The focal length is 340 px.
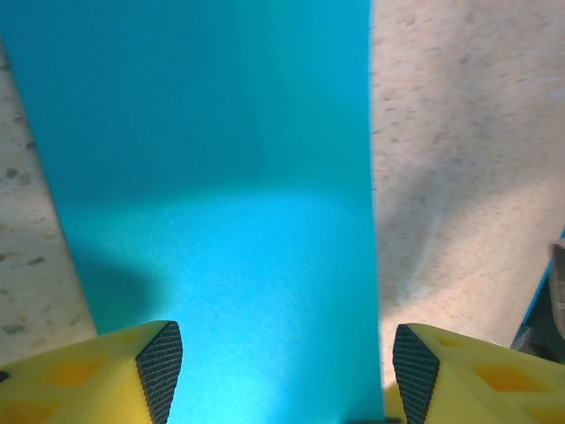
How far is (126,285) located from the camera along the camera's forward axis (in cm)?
9.3

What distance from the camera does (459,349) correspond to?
72mm

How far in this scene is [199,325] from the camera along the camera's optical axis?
0.113 metres

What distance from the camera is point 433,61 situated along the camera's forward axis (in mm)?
143

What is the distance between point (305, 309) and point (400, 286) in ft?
0.261

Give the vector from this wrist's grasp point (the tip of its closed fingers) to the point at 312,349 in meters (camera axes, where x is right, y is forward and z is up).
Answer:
(0.013, 0.067, -0.030)

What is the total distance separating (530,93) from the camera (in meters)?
0.219

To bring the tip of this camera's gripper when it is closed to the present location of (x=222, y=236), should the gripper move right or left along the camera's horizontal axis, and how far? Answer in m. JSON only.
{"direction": "left", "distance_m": 0.020}

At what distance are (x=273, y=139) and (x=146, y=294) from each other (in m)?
0.059

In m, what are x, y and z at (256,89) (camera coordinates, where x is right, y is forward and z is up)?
(-0.007, 0.097, 0.034)

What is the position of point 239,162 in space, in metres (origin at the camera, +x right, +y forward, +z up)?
(-0.013, 0.102, 0.015)

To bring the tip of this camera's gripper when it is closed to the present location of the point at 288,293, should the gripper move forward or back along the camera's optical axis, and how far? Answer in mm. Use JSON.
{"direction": "forward", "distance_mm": 44}

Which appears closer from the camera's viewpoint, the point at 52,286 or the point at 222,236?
the point at 52,286

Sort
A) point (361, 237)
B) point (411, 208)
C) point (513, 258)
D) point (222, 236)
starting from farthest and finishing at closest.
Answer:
point (513, 258), point (411, 208), point (361, 237), point (222, 236)

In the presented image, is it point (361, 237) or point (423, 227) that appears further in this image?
point (423, 227)

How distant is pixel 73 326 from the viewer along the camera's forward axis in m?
0.088

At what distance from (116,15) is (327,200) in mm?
88

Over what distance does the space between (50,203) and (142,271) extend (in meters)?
0.029

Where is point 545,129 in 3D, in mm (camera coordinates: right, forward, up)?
(203, 262, 63)

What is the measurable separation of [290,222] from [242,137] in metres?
0.038

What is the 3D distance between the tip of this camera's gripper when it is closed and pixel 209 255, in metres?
0.034

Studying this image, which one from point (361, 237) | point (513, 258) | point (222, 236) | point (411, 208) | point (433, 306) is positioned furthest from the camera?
point (513, 258)

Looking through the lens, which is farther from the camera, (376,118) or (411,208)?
(411,208)

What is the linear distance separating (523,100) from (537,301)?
0.455 metres

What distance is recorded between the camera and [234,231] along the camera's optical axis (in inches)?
4.29

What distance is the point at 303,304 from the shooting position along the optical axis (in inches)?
5.71

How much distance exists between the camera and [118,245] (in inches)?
3.45
